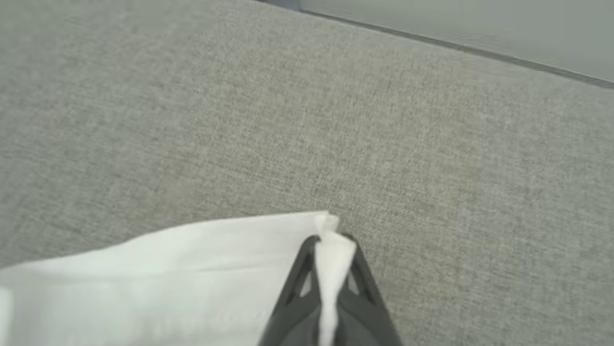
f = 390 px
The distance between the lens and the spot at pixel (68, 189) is 13.0 centimetres.
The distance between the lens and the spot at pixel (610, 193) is 13.9 centimetres.
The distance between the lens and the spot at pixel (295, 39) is 17.4 centimetres.
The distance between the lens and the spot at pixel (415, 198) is 13.5 centimetres.
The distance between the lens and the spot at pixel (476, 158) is 14.4 centimetres.
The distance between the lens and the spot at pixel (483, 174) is 14.1 centimetres.
